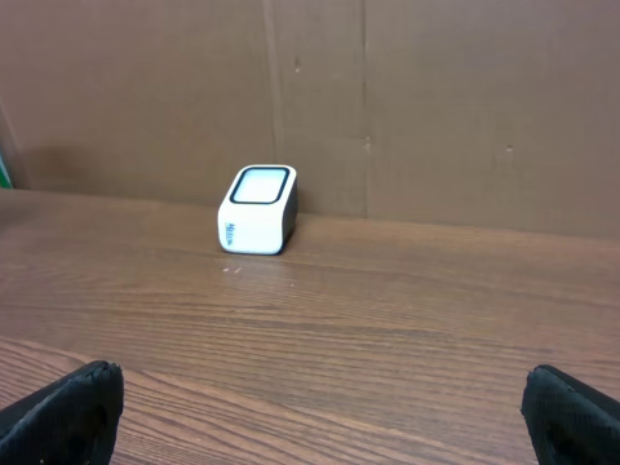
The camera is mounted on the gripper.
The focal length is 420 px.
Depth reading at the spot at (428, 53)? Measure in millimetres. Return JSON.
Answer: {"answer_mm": 531}
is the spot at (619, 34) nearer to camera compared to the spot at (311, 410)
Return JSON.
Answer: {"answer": false}
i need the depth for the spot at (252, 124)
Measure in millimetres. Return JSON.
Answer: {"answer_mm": 671}
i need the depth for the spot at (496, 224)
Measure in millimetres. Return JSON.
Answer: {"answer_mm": 586}
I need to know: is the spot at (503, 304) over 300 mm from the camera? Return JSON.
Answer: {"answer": true}
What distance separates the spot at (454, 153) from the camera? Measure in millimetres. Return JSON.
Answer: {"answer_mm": 570}
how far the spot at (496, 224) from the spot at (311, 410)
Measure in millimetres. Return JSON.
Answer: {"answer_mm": 402}
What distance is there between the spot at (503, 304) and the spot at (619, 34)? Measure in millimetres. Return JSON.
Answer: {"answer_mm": 330}
